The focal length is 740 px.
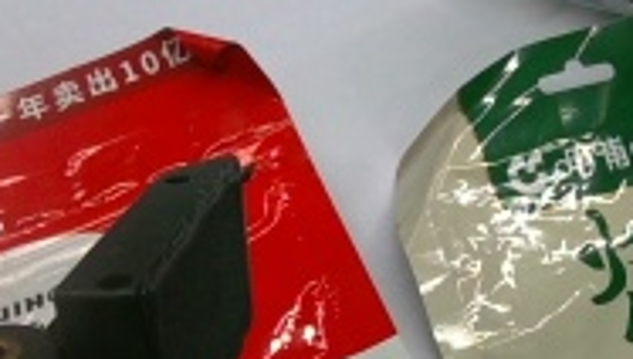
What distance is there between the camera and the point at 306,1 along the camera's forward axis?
0.287 metres

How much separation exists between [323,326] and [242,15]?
0.493 ft

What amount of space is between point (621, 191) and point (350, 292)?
8.4 centimetres

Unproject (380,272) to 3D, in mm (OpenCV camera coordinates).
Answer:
(18, 25, 196)

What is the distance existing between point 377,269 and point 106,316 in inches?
5.02

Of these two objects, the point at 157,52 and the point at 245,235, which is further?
the point at 157,52

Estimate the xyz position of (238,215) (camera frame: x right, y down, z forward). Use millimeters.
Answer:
(-11, 5, 106)

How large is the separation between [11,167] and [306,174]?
7.3 centimetres

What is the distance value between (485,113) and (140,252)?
0.138 meters

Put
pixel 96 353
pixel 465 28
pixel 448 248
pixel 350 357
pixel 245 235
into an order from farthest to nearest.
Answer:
pixel 465 28 > pixel 448 248 > pixel 350 357 > pixel 245 235 > pixel 96 353

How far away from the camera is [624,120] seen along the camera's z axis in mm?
204

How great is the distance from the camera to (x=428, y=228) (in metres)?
0.189

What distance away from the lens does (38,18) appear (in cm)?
29.0

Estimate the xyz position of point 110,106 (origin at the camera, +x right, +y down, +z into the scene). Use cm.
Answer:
(-5.2, -1.8, 20.1)

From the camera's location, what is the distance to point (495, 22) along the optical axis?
0.270 metres

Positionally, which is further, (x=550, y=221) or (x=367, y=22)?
(x=367, y=22)

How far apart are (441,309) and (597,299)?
0.040m

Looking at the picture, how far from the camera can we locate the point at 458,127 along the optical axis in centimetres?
20.2

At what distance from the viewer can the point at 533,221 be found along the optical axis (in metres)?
0.192

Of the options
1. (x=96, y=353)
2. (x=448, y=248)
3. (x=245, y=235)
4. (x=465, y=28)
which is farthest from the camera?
(x=465, y=28)

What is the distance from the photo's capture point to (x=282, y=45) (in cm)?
27.0

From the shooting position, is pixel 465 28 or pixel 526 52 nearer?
pixel 526 52

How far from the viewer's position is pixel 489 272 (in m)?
0.186
